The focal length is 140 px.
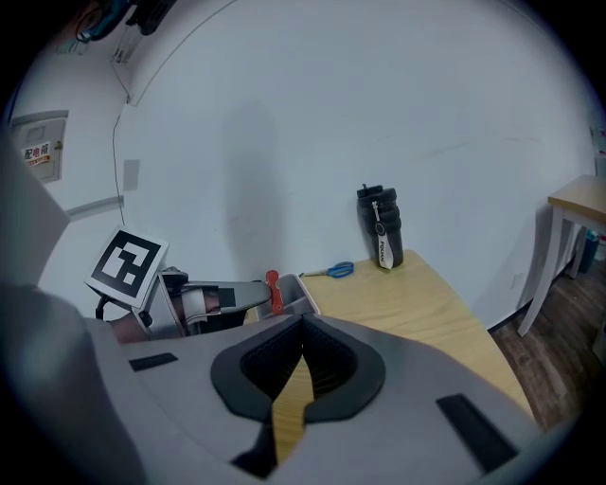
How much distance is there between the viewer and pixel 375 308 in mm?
227

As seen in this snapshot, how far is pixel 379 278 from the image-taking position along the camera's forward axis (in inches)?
11.74

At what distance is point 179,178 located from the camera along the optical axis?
0.46 meters

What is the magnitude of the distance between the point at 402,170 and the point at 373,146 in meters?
0.09

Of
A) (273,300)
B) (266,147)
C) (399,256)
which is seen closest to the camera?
(273,300)

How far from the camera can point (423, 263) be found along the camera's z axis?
0.895 feet

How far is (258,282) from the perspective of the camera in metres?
0.17

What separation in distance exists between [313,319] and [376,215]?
0.25m

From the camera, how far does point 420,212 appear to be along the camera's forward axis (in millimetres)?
314

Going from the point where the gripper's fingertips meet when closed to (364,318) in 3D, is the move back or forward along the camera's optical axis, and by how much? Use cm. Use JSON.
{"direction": "forward", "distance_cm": 11.1}

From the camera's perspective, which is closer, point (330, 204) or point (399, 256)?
point (399, 256)

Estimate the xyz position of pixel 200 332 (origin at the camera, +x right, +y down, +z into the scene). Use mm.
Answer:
(-112, 97, 120)

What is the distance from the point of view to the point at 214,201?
1.474 ft

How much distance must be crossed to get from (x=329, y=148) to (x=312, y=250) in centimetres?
28.4

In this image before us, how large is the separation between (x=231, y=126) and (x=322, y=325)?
552 mm

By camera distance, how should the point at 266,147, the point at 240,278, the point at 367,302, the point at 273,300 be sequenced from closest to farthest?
the point at 273,300 → the point at 367,302 → the point at 266,147 → the point at 240,278

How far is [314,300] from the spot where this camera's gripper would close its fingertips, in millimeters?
224

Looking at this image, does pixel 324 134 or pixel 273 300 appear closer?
pixel 273 300

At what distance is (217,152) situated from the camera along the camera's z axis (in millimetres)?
388

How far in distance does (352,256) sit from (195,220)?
60.4 centimetres

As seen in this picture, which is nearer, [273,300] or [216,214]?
[273,300]

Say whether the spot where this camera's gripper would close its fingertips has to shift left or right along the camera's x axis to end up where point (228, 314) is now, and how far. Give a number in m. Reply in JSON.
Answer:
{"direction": "left", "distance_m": 0.075}

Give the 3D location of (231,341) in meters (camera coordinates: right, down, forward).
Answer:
(-0.038, 0.052, 0.062)

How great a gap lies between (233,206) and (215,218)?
10.0 cm

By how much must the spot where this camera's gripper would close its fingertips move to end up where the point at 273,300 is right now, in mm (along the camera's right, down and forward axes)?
(-34, 25, 75)

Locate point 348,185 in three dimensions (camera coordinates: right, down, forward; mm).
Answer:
(115, -146, 341)

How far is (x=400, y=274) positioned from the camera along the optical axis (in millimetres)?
279
